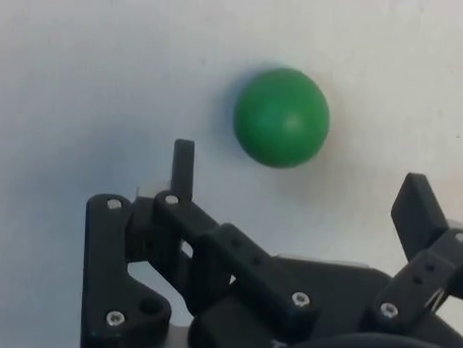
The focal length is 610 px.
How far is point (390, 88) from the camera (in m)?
0.288
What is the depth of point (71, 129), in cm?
31.5
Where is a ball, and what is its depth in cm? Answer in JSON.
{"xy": [282, 116], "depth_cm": 26.1}
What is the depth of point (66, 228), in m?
0.356
